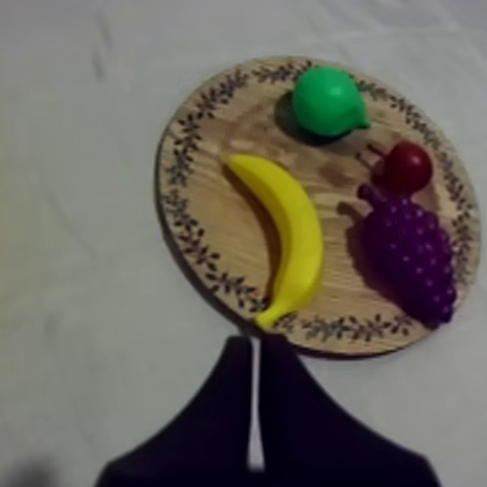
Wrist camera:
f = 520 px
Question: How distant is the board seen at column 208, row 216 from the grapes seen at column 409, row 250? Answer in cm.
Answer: around 17.1cm

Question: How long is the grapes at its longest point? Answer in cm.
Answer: around 10.6cm

